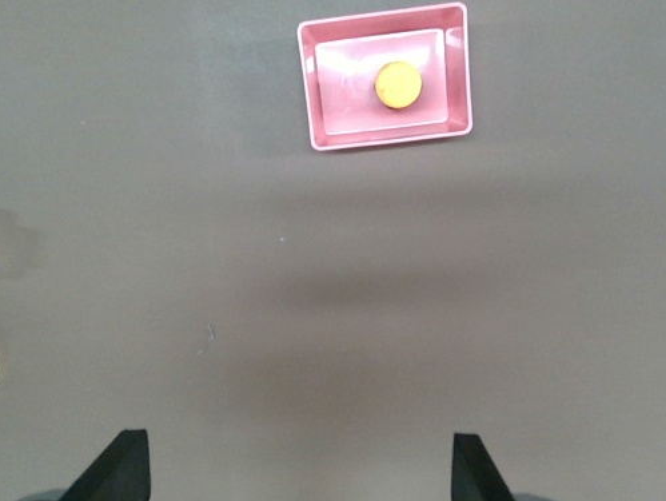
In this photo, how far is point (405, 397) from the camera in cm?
60.4

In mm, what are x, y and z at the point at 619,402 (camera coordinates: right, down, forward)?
(338, 179, 597)

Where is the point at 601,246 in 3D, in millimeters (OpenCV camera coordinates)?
(290, -4, 551)

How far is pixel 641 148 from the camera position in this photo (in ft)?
1.718

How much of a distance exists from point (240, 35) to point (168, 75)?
0.084 metres

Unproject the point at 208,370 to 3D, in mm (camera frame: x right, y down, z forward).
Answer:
(-146, 141, 605)

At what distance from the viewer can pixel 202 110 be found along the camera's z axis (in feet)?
1.742

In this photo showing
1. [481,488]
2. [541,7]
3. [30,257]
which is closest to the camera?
[481,488]

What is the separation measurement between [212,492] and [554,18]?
0.663 meters

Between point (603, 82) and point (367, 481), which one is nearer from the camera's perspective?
point (603, 82)

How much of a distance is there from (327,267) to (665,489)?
50.5 cm

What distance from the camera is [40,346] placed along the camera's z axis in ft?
1.985

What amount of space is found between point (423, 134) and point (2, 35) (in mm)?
430

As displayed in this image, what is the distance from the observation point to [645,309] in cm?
56.6

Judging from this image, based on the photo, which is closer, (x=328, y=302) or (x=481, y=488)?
(x=481, y=488)

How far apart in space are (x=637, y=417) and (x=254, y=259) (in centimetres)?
48.7

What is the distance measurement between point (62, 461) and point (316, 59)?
0.575m

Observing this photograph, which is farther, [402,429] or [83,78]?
[402,429]

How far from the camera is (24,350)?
607mm

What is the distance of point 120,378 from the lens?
0.612 meters

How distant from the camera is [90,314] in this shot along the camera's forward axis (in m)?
0.592

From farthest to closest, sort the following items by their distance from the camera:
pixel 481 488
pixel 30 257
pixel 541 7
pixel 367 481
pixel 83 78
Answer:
pixel 367 481
pixel 30 257
pixel 83 78
pixel 541 7
pixel 481 488

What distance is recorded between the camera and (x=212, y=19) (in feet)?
1.668
